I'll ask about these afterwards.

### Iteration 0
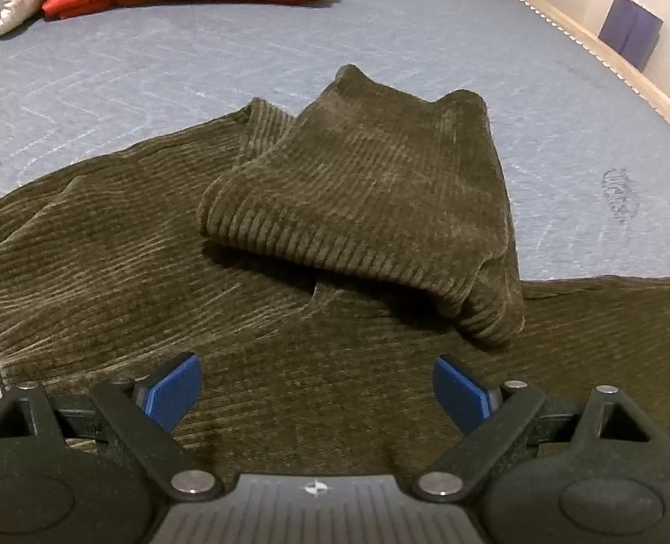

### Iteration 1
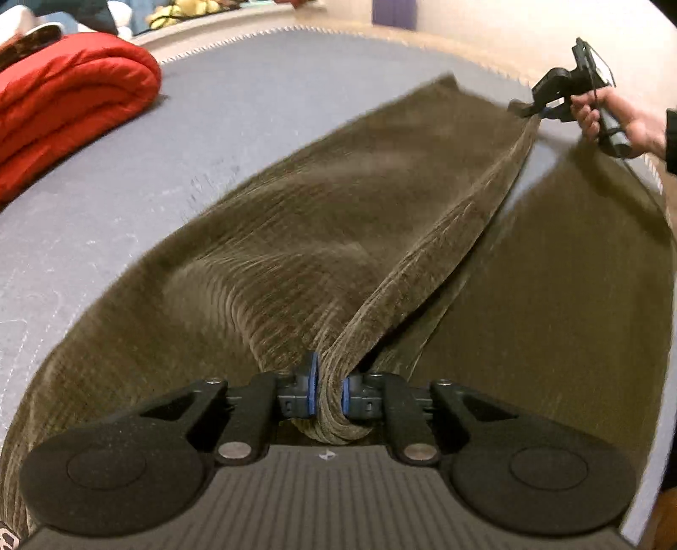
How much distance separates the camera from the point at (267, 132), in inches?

roughly 15.5 inches

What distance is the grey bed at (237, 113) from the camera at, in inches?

roughly 17.5 inches

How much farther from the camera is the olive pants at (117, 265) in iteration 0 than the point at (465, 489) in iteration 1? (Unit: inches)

8.7 inches

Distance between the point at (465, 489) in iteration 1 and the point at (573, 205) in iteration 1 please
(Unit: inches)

roughly 15.5 inches

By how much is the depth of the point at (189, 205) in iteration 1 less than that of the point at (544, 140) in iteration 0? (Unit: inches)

8.7 inches

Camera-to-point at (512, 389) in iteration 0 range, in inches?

roughly 3.8 inches

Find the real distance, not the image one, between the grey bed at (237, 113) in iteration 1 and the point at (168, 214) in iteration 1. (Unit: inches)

roughly 10.0 inches

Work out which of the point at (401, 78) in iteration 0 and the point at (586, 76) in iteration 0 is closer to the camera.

the point at (401, 78) in iteration 0

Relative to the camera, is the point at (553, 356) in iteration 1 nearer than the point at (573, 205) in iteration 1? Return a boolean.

true

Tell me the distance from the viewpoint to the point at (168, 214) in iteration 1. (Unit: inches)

roughly 11.6 inches

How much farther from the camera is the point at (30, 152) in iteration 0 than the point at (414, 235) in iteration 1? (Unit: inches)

4.4 inches

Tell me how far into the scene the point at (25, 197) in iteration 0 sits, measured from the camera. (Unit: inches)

roughly 10.6 inches

